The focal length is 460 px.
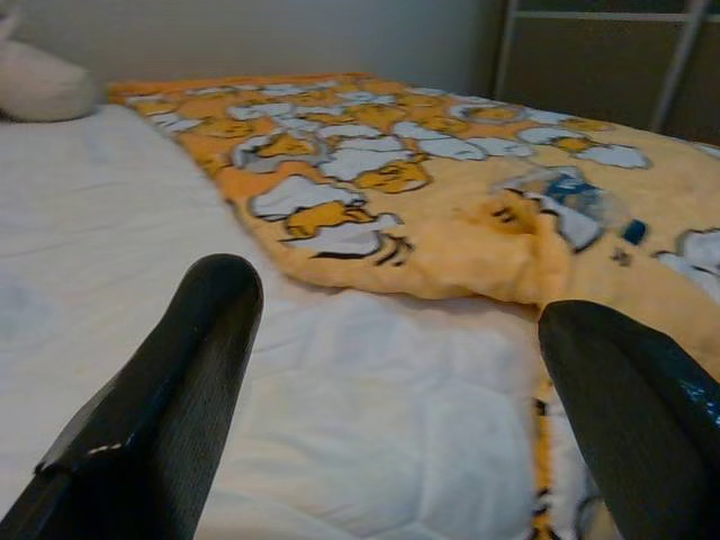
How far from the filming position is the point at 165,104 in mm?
1066

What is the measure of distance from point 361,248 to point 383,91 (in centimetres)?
94.6

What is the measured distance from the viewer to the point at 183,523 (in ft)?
0.227

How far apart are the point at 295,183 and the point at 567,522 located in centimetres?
49.8

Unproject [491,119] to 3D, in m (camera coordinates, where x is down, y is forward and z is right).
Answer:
(-0.322, 0.976, 0.270)

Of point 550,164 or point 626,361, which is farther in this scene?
point 550,164

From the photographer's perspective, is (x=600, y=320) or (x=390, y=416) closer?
(x=600, y=320)

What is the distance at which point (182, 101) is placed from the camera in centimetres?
108.9

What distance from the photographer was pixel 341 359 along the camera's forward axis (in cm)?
35.1

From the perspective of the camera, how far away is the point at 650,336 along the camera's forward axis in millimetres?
77

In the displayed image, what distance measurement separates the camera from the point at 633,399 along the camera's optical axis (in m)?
0.071

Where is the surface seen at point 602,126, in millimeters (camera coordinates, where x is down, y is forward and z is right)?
(-299, 944, 491)

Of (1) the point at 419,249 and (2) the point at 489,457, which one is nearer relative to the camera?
(2) the point at 489,457

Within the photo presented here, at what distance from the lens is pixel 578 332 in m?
0.090

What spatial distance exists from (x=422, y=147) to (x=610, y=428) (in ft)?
2.545

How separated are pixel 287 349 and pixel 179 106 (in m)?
0.891

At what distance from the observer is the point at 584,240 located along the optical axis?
40.0 centimetres

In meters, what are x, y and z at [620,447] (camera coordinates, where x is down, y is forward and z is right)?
(0.028, 0.074, 0.041)

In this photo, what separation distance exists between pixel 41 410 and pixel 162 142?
2.082 feet

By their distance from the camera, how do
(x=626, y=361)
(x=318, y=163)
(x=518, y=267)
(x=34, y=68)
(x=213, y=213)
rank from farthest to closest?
(x=34, y=68) > (x=318, y=163) > (x=213, y=213) > (x=518, y=267) > (x=626, y=361)

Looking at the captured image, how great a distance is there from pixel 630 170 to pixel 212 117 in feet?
2.593

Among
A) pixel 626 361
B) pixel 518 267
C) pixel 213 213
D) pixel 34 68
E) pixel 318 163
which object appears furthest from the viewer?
pixel 34 68

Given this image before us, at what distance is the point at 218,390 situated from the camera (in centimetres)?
7.9
